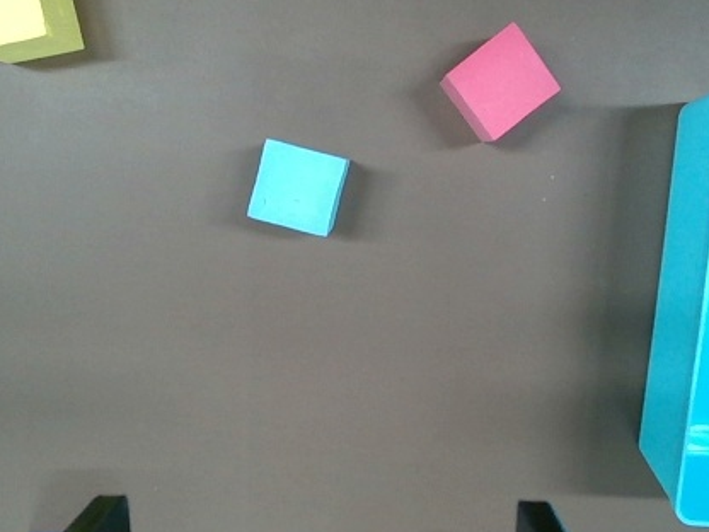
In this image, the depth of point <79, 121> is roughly 22 in.
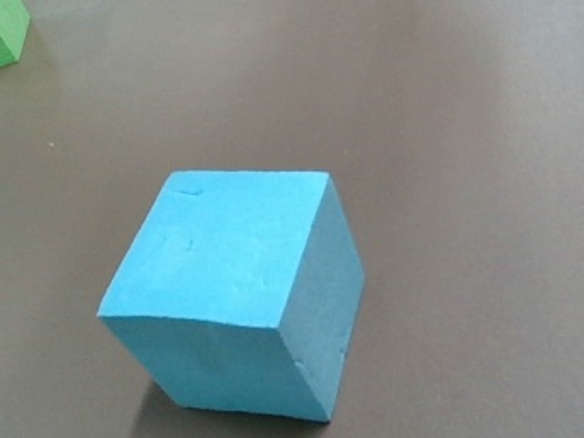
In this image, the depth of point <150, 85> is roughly 16 in.
